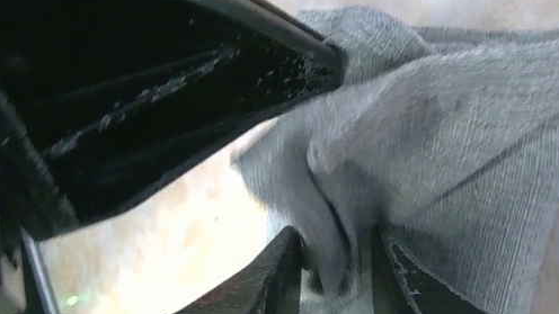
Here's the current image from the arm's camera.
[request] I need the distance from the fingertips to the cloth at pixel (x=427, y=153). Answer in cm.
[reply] The gap from the gripper tips to the cloth is around 3.8cm.
